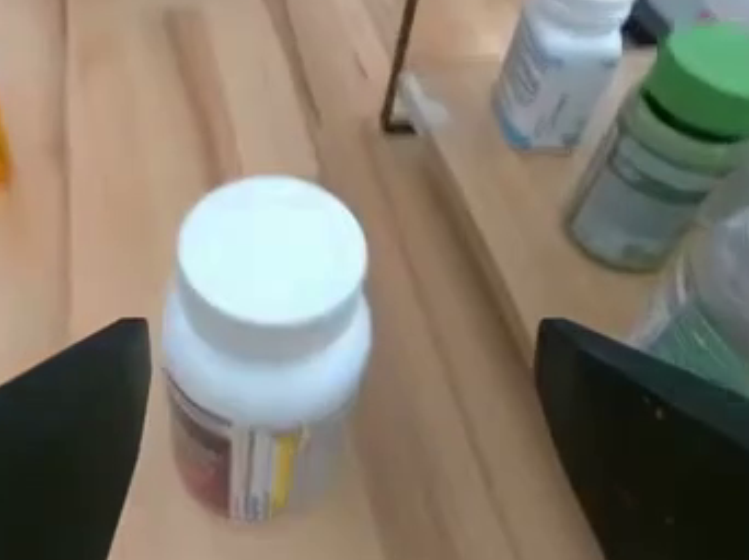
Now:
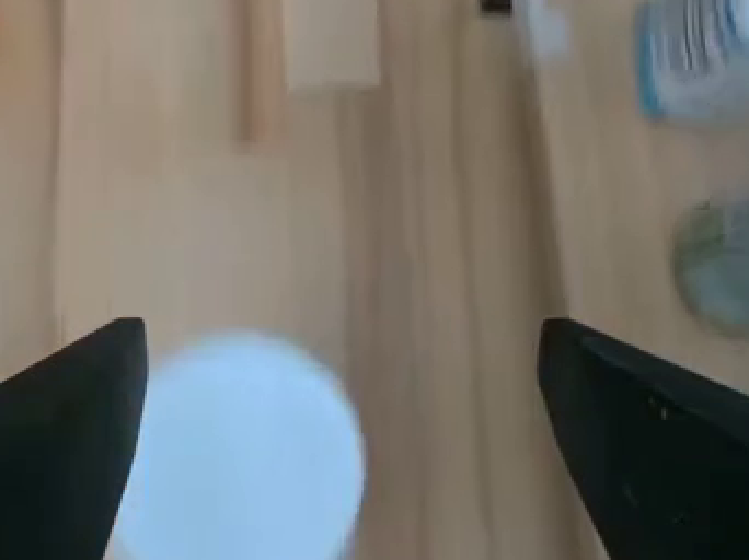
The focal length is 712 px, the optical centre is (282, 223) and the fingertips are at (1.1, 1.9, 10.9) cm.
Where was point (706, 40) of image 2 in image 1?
[530, 71]
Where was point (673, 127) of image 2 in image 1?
[536, 153]
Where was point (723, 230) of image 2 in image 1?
[587, 184]
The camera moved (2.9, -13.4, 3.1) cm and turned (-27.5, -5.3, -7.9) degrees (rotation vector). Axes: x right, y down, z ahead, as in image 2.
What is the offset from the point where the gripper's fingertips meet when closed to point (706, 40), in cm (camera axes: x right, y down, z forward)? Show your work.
In image 1: (530, 71)
Lens distortion: small
With the camera's turn undone = (530, 71) rotated by (27.5, 5.3, 7.9) degrees = (737, -324)
Shift in y = -324 - 40 = -364 px
Pixels from centre = -324 - 223 = -547 px
Depth = (focal length * move down - pixels from centre * move ahead) / shift = (712 * (-13.4) - (-547) * 3.1) / (-364) = (-9540.8 - (-1695.7)) / (-364) = -7845.1 / (-364) = 21.6 cm
Right of the camera = (x - centre x) * depth / focal length = (706 - 282) * 21.6 / 712 = 12.9 cm
Down from the camera = (y - centre y) * depth / focal length = (40 - 223) * 21.6 / 712 = -5.6 cm
From the fingertips = (right, down, depth) - fingertips = (12.9, -5.6, 21.6) - (1.1, 1.9, 10.9) = (11.8, -7.5, 10.7) cm
Would closing now pinch that exact spot? no
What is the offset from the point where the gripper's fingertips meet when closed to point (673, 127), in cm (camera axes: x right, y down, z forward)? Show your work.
In image 1: (536, 153)
Lens distortion: small
With the camera's turn undone = (536, 153) rotated by (27.5, 5.3, 7.9) degrees = (703, -199)
Shift in y = -199 - 127 = -326 px
Pixels from centre = -199 - 223 = -422 px
Depth = (focal length * move down - pixels from centre * move ahead) / shift = (712 * (-13.4) - (-422) * 3.1) / (-326) = (-9540.8 - (-1308.2)) / (-326) = -8232.6 / (-326) = 25.3 cm
Right of the camera ≈ 14.1 cm
Down from the camera ≈ -3.4 cm
From the fingertips = (right, down, depth) - fingertips = (14.1, -3.4, 25.3) - (1.1, 1.9, 10.9) = (13.0, -5.3, 14.4) cm
Would closing now pinch that exact spot? no
